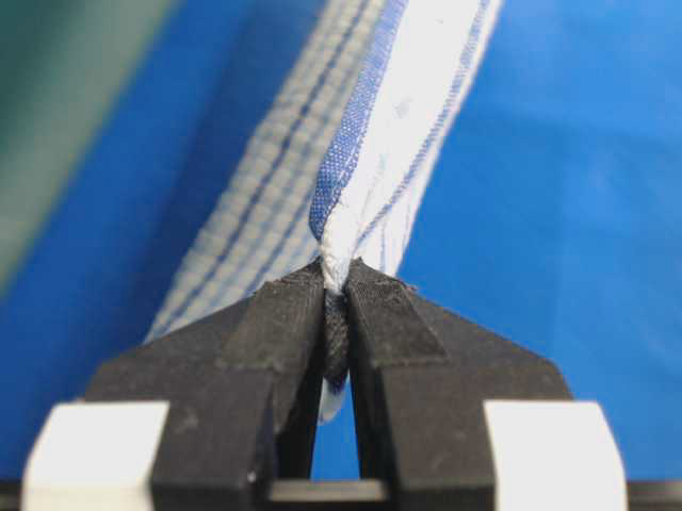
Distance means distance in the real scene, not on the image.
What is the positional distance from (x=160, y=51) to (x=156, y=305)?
6.59 inches

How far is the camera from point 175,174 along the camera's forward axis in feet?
1.20

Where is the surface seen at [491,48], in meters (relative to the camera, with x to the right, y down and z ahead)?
(0.091, -0.113, 0.377)

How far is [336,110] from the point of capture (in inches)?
14.42

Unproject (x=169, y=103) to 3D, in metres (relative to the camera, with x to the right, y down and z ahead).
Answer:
(-0.091, -0.084, 0.389)

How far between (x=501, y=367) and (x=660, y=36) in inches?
13.49

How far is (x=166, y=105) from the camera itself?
0.39 metres

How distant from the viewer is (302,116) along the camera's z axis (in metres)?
0.37

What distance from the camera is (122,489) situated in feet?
0.22

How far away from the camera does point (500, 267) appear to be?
0.32m

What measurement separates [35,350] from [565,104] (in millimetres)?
294

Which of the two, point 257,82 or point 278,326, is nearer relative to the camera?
point 278,326

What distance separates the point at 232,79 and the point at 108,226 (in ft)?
0.36

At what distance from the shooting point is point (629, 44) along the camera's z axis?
0.36 metres

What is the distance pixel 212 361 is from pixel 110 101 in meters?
0.33

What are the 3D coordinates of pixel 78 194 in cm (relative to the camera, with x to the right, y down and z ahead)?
(-13.5, -3.0, 36.7)

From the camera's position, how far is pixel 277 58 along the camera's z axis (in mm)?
394

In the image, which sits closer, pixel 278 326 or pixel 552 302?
pixel 278 326

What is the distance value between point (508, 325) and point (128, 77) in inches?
10.28

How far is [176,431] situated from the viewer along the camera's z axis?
0.07 m

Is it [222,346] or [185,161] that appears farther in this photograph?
[185,161]
